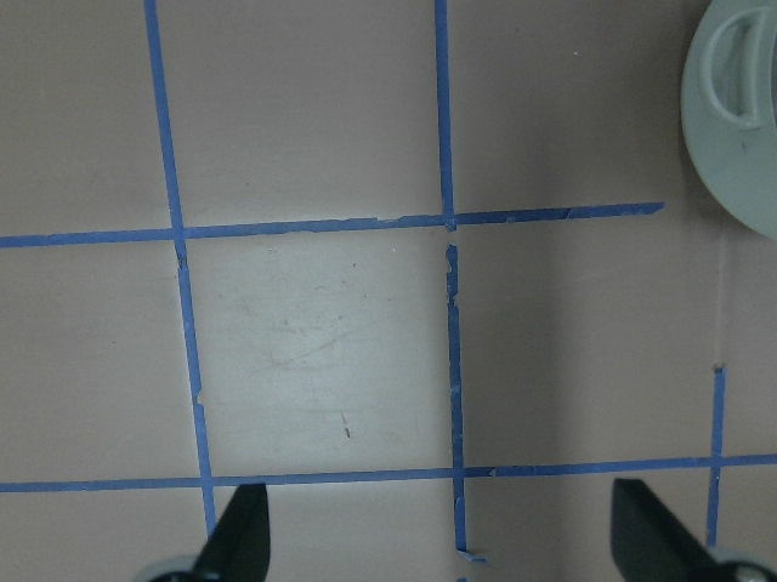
Query: How far forward, along the gripper's axis, is the pot at (743,133) from the tips of the jaws (metres)?
Result: Measured along the approach axis, the fingertips are short of the pot at (743,133) by 0.224 m.
Query: Distance and direction, both horizontal and vertical, from the gripper's aim to the pot at (743,133) (metres)?
Result: In the wrist camera view, aligning the jaws with the pot at (743,133) takes a move of 0.220 m to the right and 0.140 m up.
